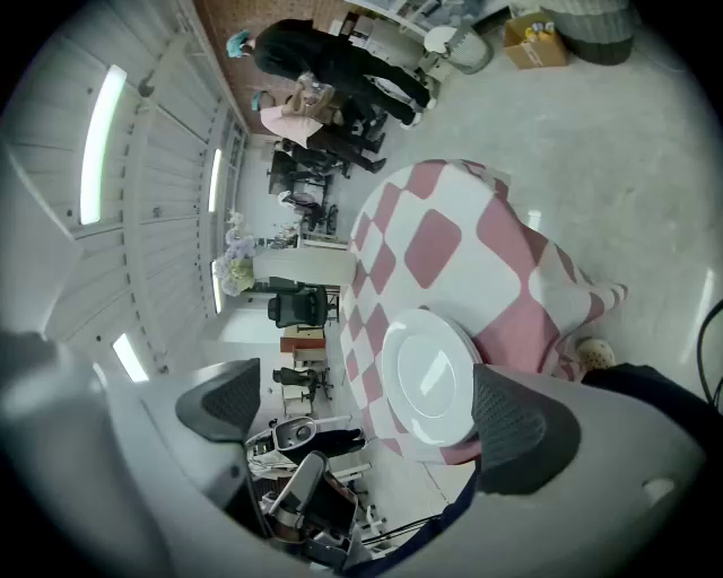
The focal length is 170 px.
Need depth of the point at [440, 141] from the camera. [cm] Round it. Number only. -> 92
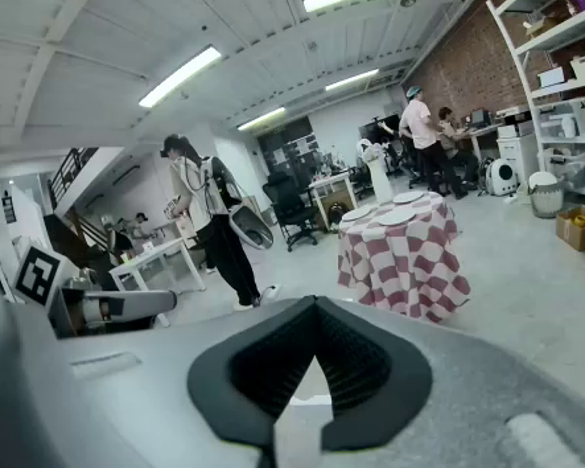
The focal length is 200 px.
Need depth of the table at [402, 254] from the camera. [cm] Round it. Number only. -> 65
